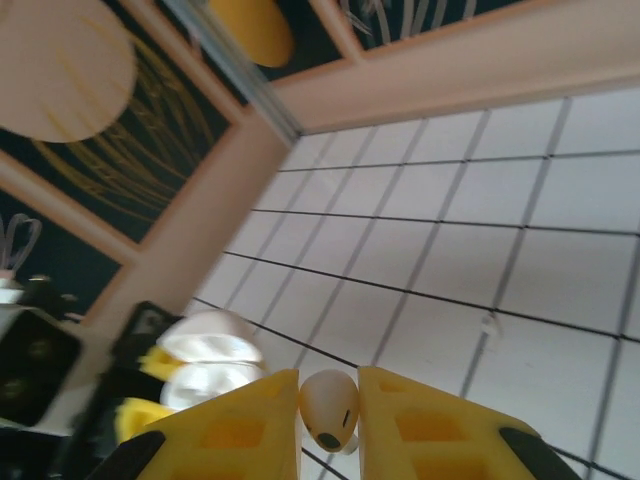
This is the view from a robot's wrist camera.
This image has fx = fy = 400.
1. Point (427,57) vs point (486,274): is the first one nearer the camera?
No
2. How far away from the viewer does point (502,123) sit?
20.6 inches
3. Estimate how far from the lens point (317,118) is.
33.4 inches
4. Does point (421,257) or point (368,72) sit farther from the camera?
Point (368,72)
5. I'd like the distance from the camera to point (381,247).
20.4 inches
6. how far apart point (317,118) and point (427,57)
12.1 inches
